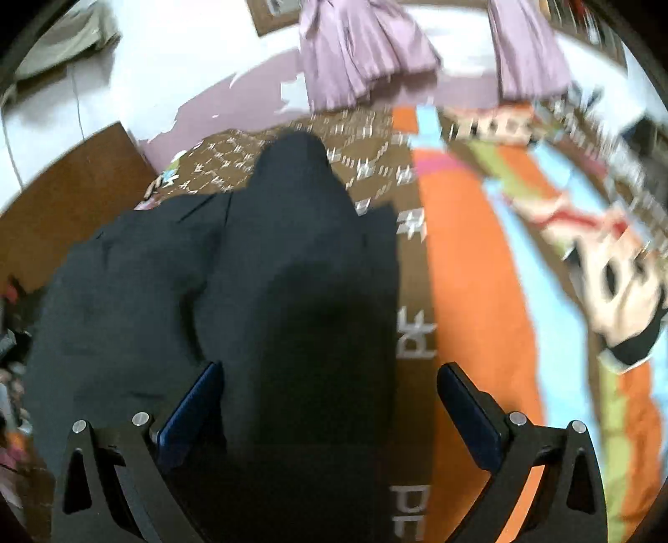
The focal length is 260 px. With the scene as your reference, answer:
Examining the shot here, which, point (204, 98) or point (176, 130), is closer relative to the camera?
point (204, 98)

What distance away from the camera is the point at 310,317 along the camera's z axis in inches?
4.71

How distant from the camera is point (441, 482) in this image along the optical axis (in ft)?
0.293

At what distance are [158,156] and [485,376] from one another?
157.8 cm

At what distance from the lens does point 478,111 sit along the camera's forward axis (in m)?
0.576

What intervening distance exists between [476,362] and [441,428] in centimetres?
4.4

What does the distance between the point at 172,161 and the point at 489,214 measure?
145.3 cm

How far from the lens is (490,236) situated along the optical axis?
177 millimetres

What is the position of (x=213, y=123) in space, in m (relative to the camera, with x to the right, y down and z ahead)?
(-0.537, -0.767, 0.896)

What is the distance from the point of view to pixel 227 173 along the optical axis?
49.6cm

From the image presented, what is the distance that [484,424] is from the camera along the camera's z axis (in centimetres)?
6.4

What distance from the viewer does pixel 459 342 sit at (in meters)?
0.136

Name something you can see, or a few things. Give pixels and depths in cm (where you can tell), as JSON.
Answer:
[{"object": "garment", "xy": [292, 313], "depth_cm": 11.9}, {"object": "wooden headboard", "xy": [71, 188]}]

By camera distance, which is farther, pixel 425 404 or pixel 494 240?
pixel 494 240

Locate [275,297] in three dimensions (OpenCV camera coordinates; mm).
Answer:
(-27, 3, 124)

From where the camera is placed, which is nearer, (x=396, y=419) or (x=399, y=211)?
(x=396, y=419)

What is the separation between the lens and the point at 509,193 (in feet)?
1.062

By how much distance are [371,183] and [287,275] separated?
0.194 m
